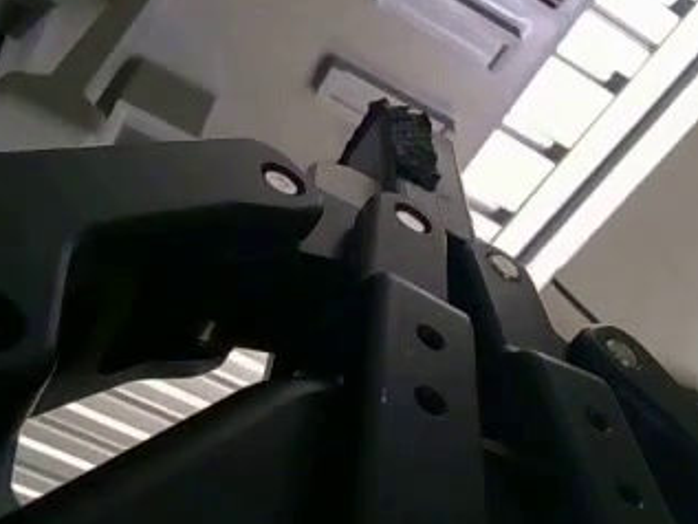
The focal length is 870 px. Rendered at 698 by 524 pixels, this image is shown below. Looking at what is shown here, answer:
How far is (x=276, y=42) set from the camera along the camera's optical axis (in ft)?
1.111

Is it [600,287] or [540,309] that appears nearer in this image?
[540,309]

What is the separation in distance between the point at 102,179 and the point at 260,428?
0.105 feet

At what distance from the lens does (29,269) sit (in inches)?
3.02

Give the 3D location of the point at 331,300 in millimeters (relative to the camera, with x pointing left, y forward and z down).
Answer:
(2, 109, 5)

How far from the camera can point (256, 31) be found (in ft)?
1.103

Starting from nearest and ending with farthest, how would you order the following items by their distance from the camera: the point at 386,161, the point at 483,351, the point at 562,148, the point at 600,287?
the point at 483,351 → the point at 386,161 → the point at 562,148 → the point at 600,287

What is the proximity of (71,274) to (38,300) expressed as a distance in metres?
0.011

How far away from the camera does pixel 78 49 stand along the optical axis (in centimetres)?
24.3

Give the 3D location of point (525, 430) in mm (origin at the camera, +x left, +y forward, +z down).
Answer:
(-19, 92, 18)

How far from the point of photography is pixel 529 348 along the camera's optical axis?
0.107 metres

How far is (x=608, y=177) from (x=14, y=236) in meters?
0.334

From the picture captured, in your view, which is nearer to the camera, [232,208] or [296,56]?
[232,208]

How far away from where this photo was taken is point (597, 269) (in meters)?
1.389

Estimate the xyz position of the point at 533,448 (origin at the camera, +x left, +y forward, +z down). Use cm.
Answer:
(-1.9, 9.0, 1.9)

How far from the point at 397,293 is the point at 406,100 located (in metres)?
0.261

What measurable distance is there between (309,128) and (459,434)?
29.1 centimetres

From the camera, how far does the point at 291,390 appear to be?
0.288ft

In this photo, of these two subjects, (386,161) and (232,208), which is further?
(386,161)

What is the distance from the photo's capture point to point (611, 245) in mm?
1361

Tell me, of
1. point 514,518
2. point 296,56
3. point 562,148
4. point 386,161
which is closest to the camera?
point 514,518

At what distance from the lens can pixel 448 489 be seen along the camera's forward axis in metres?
0.074

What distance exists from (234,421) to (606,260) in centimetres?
136.5
